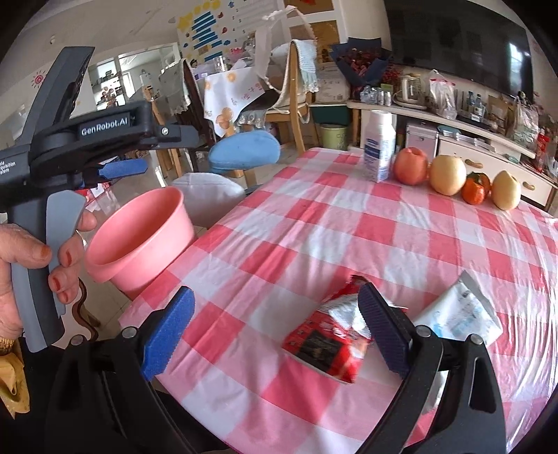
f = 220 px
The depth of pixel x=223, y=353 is 0.181 m.
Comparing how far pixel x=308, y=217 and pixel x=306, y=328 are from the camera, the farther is pixel x=308, y=217.
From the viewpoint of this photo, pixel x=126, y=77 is 2.737 m away.
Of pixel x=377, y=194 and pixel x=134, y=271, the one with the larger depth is pixel x=377, y=194.
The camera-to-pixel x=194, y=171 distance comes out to 1.726 m.
